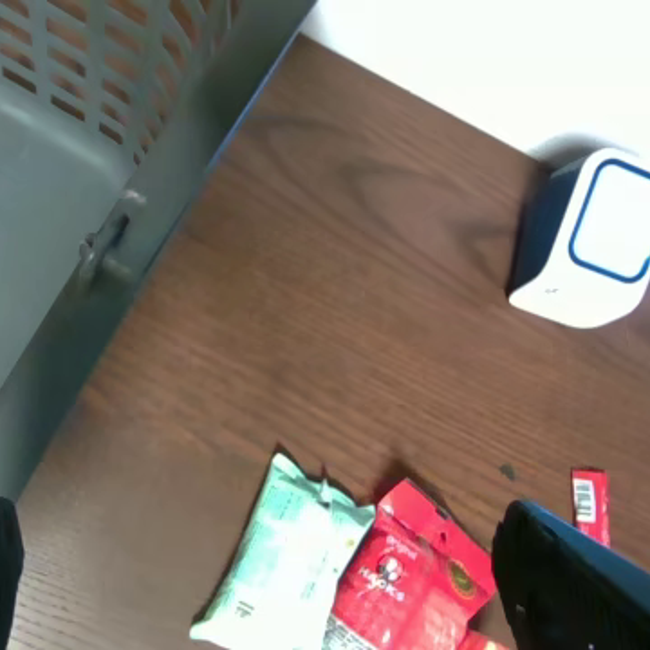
The arm's lateral step to align the jaws with the white barcode scanner is 25.9 centimeters right.
Measured along the approach axis, the fingertips are short of the white barcode scanner by 35.9 centimeters.
Straight-line range from the fingertips to the package at <307, 526>: 32.3 centimeters.
